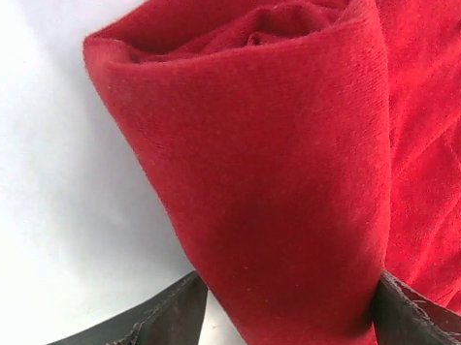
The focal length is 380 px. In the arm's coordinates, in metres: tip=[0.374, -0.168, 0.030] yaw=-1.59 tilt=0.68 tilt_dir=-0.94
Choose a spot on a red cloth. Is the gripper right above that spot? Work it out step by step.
Red cloth: pixel (312, 136)
Spot straight below the gripper: (283, 275)
Offset right in the image ≈ -0.009 m (measured parallel to the ground, though from here the point appears right of the landing spot)
Offset up in the image ≈ 0.063 m
Image right, in the arm's axes = (cos(yaw), sin(yaw)) = (cos(-1.59), sin(-1.59)) = (-0.019, -1.000)
Image up, in the arm's axes = (-sin(yaw), cos(yaw)) = (1.000, -0.019)
Move = offset right × image right + offset up × image up = -0.009 × (-0.019, -1.000) + 0.063 × (1.000, -0.019) = (0.063, 0.008) m
Goal = tip + move = (0.374, -0.168) + (0.063, 0.008) = (0.437, -0.160) m
Length of the move = √(0.063² + 0.008²) = 0.064 m
Lined up (within 0.02 m)? 0.064 ≥ 0.02, so no
